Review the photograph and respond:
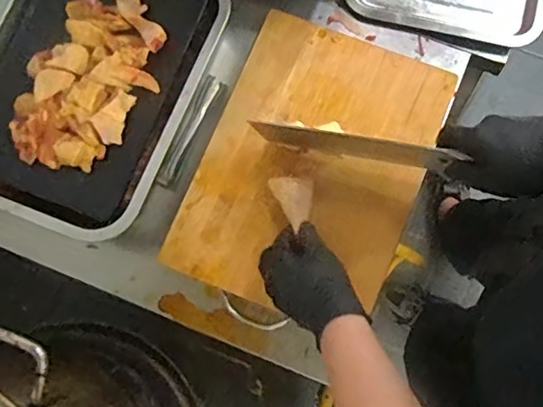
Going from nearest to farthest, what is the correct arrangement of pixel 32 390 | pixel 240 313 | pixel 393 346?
pixel 32 390 < pixel 240 313 < pixel 393 346

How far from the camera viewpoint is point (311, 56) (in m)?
0.68

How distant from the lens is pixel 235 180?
0.67 m

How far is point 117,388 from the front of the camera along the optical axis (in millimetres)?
718

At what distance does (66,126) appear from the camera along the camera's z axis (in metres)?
0.67

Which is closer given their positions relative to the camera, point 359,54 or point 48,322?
point 359,54

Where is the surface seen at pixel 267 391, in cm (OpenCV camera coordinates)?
(-0.3, 24.2, 72.3)

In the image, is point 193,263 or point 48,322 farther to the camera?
point 48,322

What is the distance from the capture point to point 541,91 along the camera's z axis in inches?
54.14

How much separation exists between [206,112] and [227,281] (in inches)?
8.38

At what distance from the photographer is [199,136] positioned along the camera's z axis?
2.319ft

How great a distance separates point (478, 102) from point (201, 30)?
0.97m

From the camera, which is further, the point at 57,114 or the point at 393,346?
the point at 393,346

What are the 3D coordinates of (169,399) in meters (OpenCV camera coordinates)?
(-0.127, 0.250, 0.733)

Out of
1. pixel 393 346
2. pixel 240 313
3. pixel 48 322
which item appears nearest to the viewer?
pixel 240 313

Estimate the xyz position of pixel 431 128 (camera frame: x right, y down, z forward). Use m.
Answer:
(0.197, -0.093, 0.656)

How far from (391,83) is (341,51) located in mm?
73

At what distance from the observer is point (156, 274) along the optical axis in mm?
688

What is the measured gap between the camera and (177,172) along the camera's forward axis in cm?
70.1

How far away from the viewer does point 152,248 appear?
2.288 ft

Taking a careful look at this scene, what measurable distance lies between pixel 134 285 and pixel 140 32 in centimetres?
29.7

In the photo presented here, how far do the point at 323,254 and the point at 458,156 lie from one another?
17.7 centimetres

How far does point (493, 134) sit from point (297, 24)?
0.30 metres
